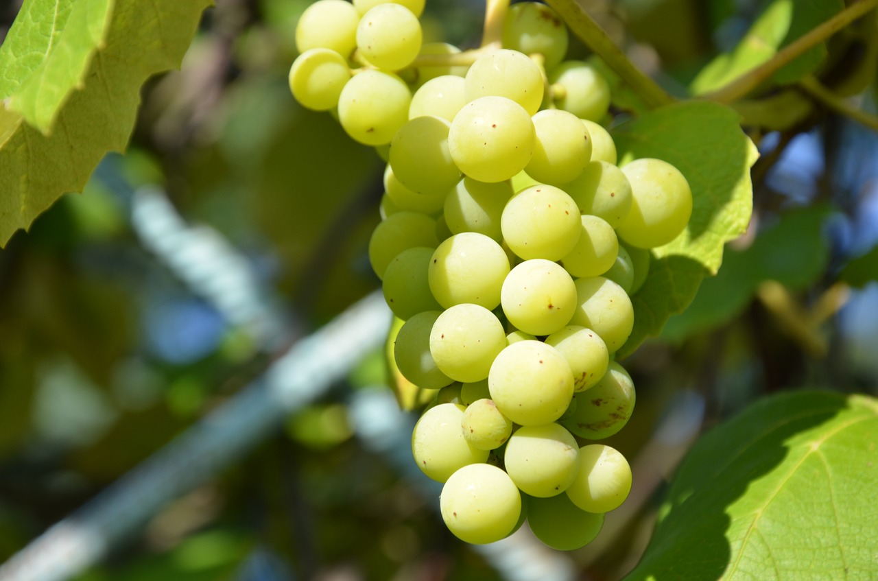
Query: Report the point-to-point distance between the spot at [609, 400] and the green grape near [655, 204]. (Unit: m)
Result: Just about 0.039 metres.
Query: Report the point-to-point distance between the spot at [490, 368] and the green leaf near [711, 193]. (Unit: m)
Result: Just about 0.066 metres.
Query: Report the point-to-point distance between the spot at [706, 151] and the spot at [645, 133]. (Unit: m)
Result: Just about 0.014 metres.
Query: Which lies at the greater depth: the spot at [609, 400] or the spot at [645, 133]?
Result: I think the spot at [645, 133].
